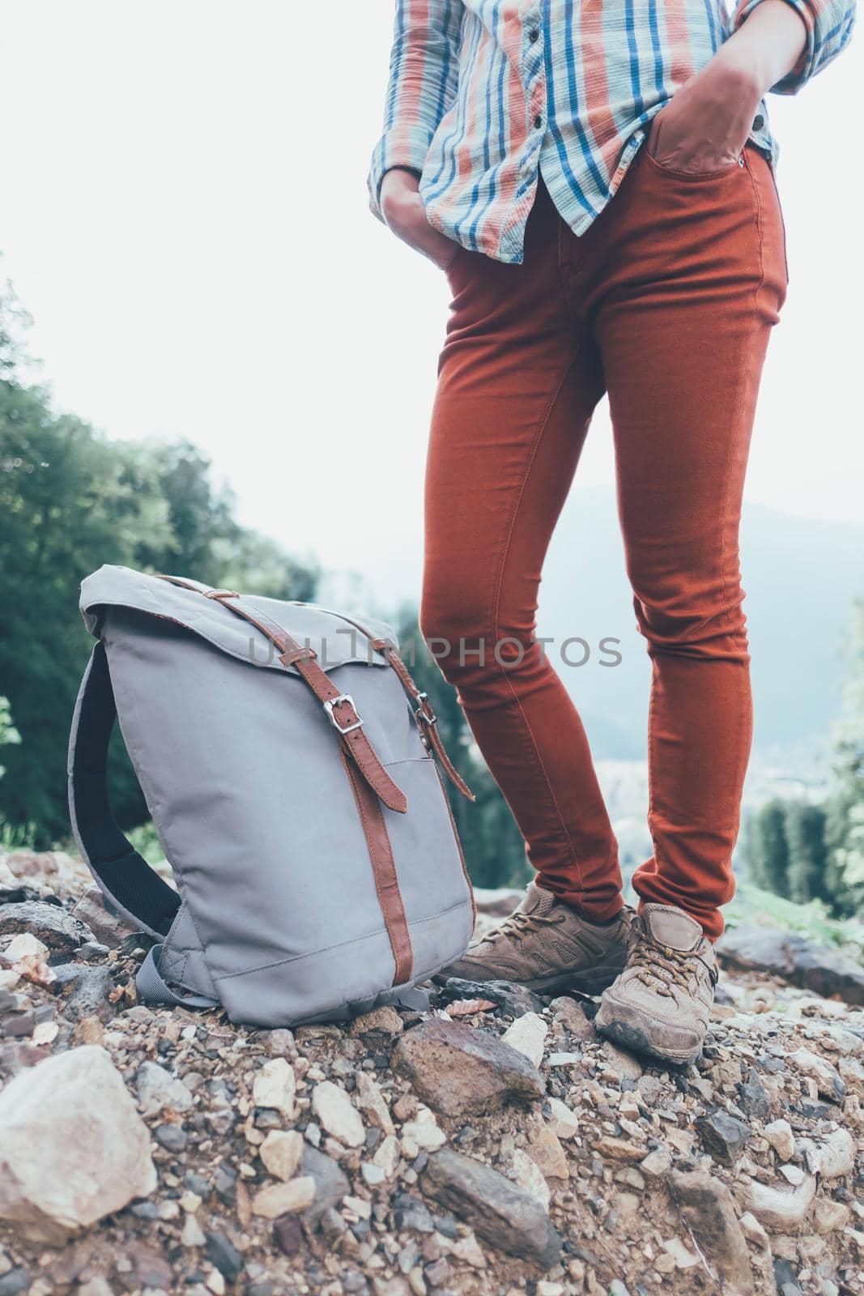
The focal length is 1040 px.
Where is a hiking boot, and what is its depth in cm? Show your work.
Position in the image: (546, 948)
Edges: (438, 974), (624, 943)
Size in the image = sqrt((624 - 438)**2 + (974 - 943)**2) = 189 px
Actual size ~ 21.5 cm
Distance = focal length * actual size / size in the image = 1040 * 21.5 / 189 = 118.3 cm
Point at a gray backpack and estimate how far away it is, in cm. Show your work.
Position in the image: (267, 800)
Edges: (119, 567), (380, 1002)
Size in the image = sqrt((380 - 119)**2 + (1002 - 567)**2) = 507 px
Actual size ~ 46.9 cm
Distance = focal length * actual size / size in the image = 1040 * 46.9 / 507 = 96.2 cm
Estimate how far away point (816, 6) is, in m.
0.931
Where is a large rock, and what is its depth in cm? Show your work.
Position in the image: (466, 1068)
Edges: (394, 1049), (544, 1092)
Size in the image = sqrt((544 - 394)**2 + (1092 - 1049)**2) = 156 px
Actual size ~ 14.1 cm
Distance = focal length * actual size / size in the image = 1040 * 14.1 / 156 = 94.0 cm
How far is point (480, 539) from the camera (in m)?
1.057
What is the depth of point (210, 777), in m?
0.931
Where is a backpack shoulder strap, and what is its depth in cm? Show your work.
Position in the image: (99, 814)
Edges: (93, 648), (142, 931)
Size in the image = sqrt((142 - 93)**2 + (931 - 648)**2) = 287 px
Actual size ~ 29.6 cm
Distance = focal length * actual size / size in the image = 1040 * 29.6 / 287 = 107.3 cm
